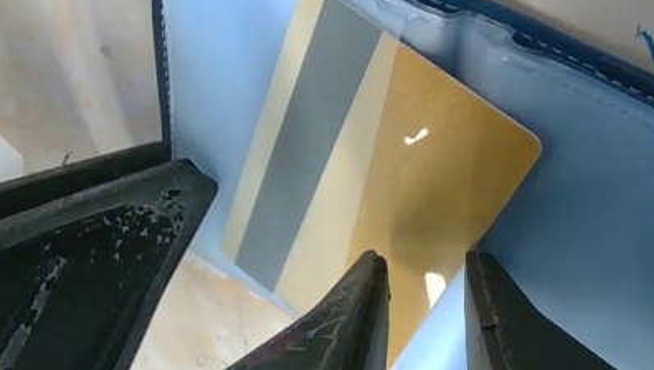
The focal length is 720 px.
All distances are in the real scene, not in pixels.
[INFO] measured distance the point at (521, 18) to the point at (152, 50): 0.105 m.
[INFO] farther from camera (the point at (162, 225) vs the point at (521, 18)): The point at (162, 225).
[INFO] depth of the point at (152, 40): 0.190 m.
[INFO] farther object (the point at (332, 365) | the point at (649, 61)): The point at (649, 61).
[INFO] the point at (27, 71) z-depth: 0.234 m.
